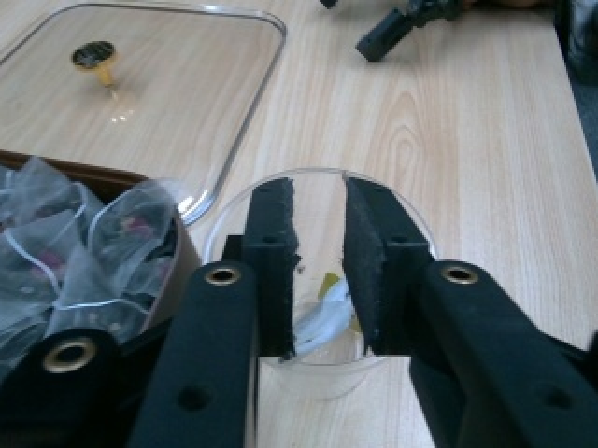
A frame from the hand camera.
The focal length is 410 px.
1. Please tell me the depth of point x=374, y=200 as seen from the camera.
4 inches
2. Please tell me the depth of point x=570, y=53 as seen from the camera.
13 inches
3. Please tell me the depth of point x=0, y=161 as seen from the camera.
8 inches
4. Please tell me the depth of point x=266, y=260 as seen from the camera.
3 inches
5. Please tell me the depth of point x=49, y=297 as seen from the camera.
6 inches
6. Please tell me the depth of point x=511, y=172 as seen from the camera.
10 inches
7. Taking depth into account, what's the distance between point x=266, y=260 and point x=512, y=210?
8 inches
